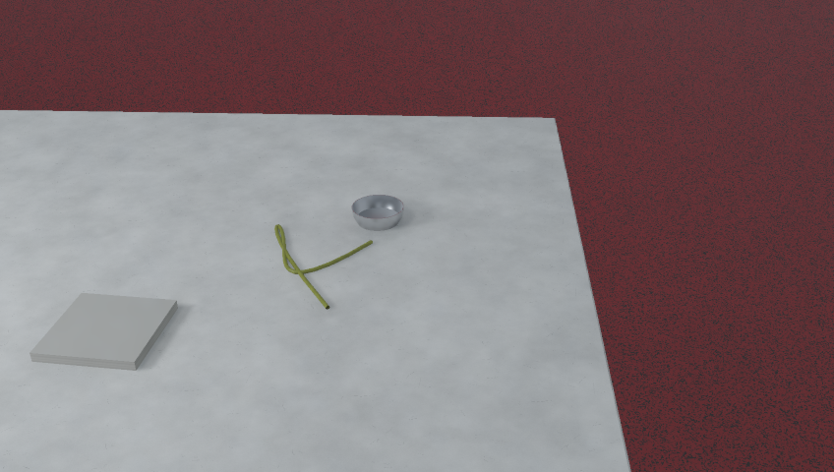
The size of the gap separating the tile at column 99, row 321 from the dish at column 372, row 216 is 9.3 inches.
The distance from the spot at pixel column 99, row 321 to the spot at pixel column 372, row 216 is 13.2 inches.
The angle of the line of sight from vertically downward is 60 degrees.
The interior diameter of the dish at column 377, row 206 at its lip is 2.3 inches.
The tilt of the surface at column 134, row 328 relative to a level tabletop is 0 degrees.
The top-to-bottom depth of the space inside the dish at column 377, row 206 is 0.6 inches.
